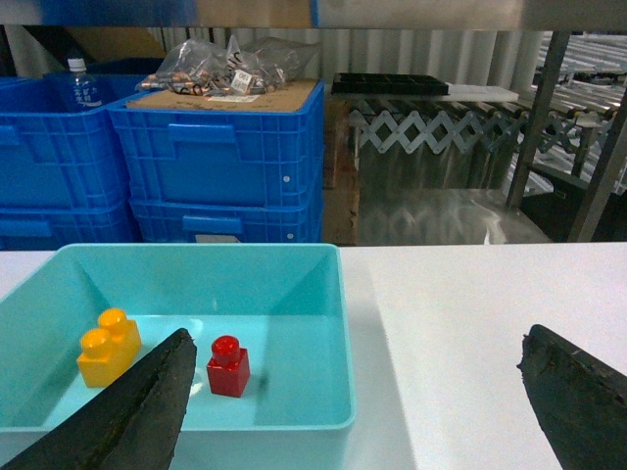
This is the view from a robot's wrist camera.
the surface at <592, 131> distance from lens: 153.0 centimetres
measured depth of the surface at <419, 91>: 159.1 centimetres
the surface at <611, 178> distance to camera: 97.8 centimetres
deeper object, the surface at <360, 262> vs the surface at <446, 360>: the surface at <360, 262>
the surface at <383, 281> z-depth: 56.6 centimetres
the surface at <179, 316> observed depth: 48.5 centimetres
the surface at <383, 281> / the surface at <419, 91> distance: 126.9 centimetres
